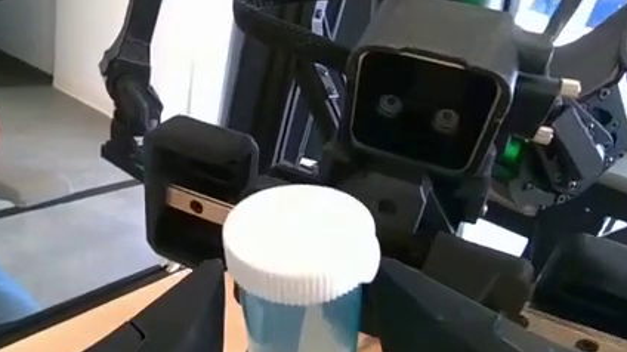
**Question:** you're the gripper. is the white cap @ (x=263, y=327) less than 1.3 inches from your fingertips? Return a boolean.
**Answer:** True

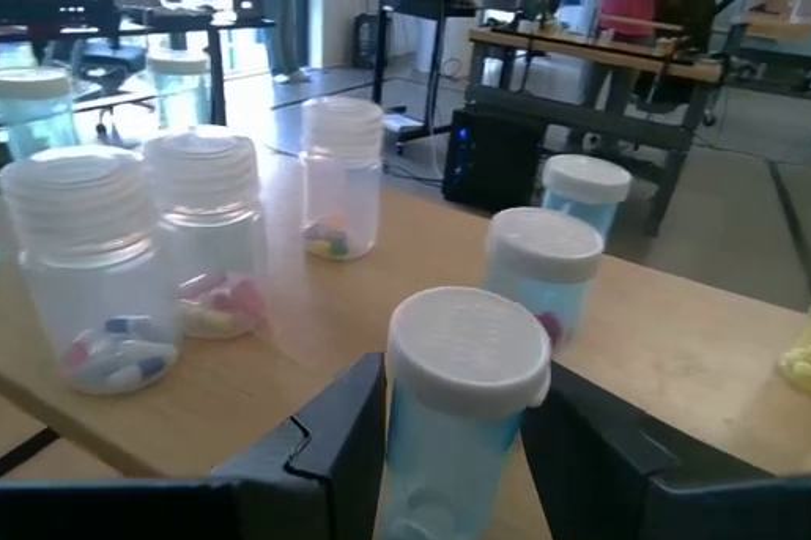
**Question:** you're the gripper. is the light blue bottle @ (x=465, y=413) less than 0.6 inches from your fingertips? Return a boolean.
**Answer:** False

